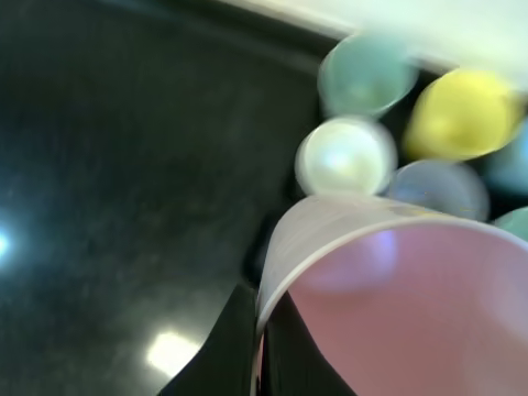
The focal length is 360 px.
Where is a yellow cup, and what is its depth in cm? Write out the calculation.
Location: (466, 114)
Opposite edges: (414, 112), (521, 118)
Span in pixels = √((521 − 414)² + (118 − 112)²) = 107 px
Physical span ≈ 8.9 cm
Depth = focal length × physical span ÷ span in pixels = 360 × 8.9 ÷ 107 = 29.9 cm
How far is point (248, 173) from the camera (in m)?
0.39
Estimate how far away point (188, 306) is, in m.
0.36
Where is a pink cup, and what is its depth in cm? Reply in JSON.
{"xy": [444, 314], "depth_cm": 13.1}
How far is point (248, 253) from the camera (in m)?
0.37
